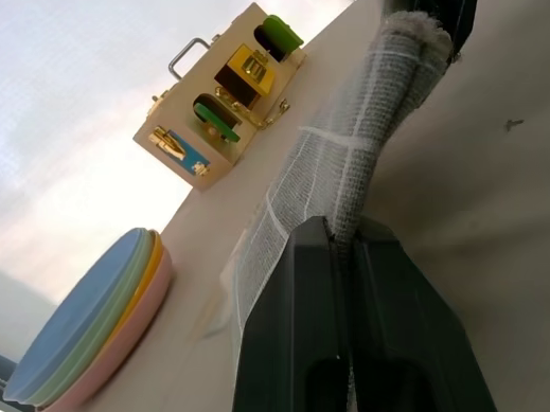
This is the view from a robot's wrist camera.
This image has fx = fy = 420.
Question: Camera-wise, the surface at (181, 204) or the pouch @ (365, 120), which is closer?
Answer: The pouch @ (365, 120) is closer to the camera.

Question: Is the surface at (546, 362) at a shallower depth than the surface at (145, 305)? (Y/N)
Answer: Y

Question: I want to know how far the surface at (116, 335) is from the camera.
Answer: Approximately 361 mm.

Question: Estimate, in the real 3D scene, the distance from the surface at (511, 32) to the pouch @ (365, 120).
Answer: Approximately 195 mm.

